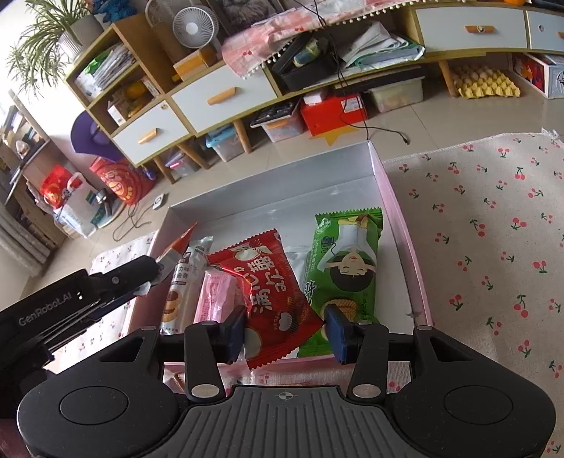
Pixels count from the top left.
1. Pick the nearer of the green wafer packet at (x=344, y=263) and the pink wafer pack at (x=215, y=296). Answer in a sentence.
Comparing the green wafer packet at (x=344, y=263) and the pink wafer pack at (x=215, y=296), the smaller distance from the camera belongs to the green wafer packet.
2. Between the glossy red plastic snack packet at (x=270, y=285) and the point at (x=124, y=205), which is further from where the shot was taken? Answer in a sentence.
Between the glossy red plastic snack packet at (x=270, y=285) and the point at (x=124, y=205), the one that lies farther from the camera is the point at (x=124, y=205).
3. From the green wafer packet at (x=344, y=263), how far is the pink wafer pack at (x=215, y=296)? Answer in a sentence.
distance from the green wafer packet at (x=344, y=263) to the pink wafer pack at (x=215, y=296) is roughly 11.4 cm
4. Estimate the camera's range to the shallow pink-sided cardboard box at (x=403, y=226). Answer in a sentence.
The estimated depth of the shallow pink-sided cardboard box at (x=403, y=226) from the camera is 17.7 cm.
